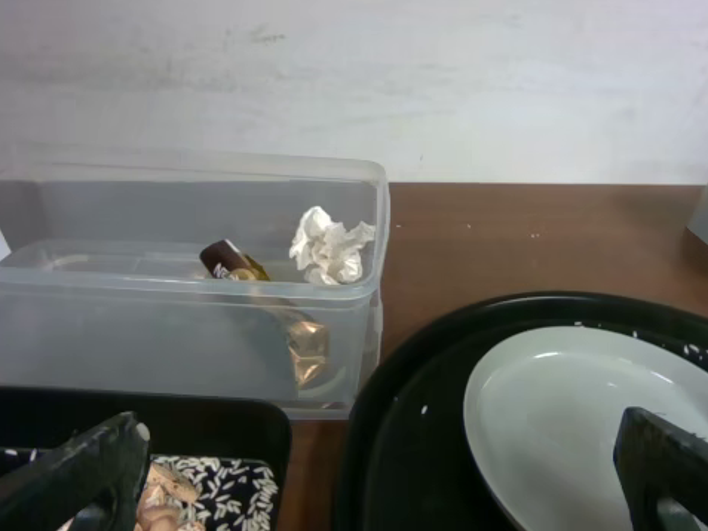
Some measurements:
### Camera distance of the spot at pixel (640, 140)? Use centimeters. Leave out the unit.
61.5

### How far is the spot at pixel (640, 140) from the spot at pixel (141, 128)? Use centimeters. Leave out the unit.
63.1

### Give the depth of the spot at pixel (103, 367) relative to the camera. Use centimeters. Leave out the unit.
29.2

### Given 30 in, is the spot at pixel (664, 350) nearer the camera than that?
yes

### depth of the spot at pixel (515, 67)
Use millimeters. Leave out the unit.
563

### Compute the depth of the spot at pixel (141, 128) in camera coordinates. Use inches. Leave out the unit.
22.9

